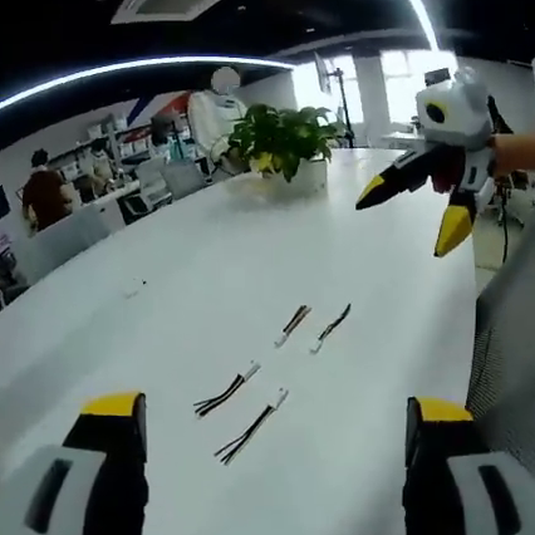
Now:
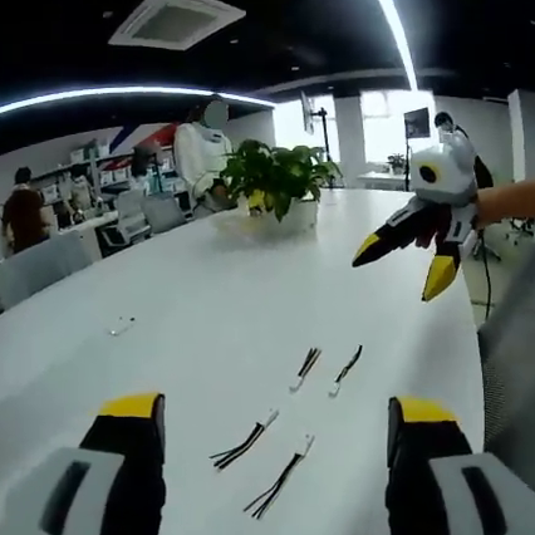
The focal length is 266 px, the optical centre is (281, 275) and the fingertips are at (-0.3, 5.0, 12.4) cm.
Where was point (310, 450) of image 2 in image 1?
[283, 403]
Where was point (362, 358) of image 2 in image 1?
[349, 317]
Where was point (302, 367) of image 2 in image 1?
[288, 323]
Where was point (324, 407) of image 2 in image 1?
[304, 363]
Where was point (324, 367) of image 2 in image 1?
[310, 324]
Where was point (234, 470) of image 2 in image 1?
[211, 417]
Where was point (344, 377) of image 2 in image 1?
[328, 335]
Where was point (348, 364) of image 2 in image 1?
[334, 322]
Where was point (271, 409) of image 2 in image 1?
[252, 361]
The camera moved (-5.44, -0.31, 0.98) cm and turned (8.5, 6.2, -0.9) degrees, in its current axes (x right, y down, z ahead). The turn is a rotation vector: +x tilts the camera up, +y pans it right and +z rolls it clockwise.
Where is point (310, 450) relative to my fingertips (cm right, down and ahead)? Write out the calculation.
Same point in image 1: (283, 403)
Lens distortion: too large to triangulate
Depth by eye ≈ 21.5 cm
Right of the camera ≈ 2.8 cm
Down from the camera ≈ 16.9 cm
Offset = (right, down, depth) - fingertips = (2.8, 16.9, 21.5) - (-0.3, 5.0, 12.4) = (3.1, 11.9, 9.1) cm
Between the fingers? no
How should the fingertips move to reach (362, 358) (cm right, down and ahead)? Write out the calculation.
Same point in image 1: (349, 317)
Lens distortion: too large to triangulate
Depth by eye ≈ 32.7 cm
Right of the camera ≈ 10.7 cm
Down from the camera ≈ 10.9 cm
Offset = (right, down, depth) - fingertips = (10.7, 10.9, 32.7) - (-0.3, 5.0, 12.4) = (11.0, 5.9, 20.3) cm
Between the fingers? no
